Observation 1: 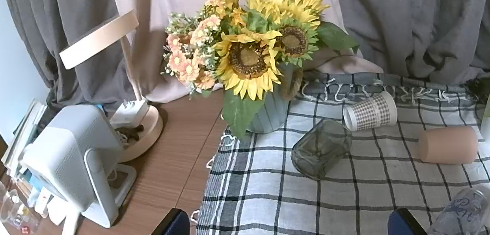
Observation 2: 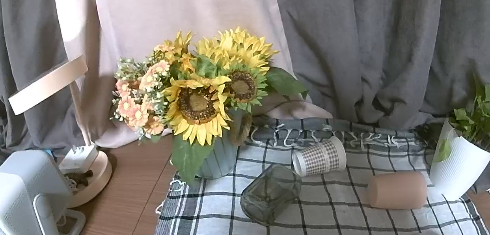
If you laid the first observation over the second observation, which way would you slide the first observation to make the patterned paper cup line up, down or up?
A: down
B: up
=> A
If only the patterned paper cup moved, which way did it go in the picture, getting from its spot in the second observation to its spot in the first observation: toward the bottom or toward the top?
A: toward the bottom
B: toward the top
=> B
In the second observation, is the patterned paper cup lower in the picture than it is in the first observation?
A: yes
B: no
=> A
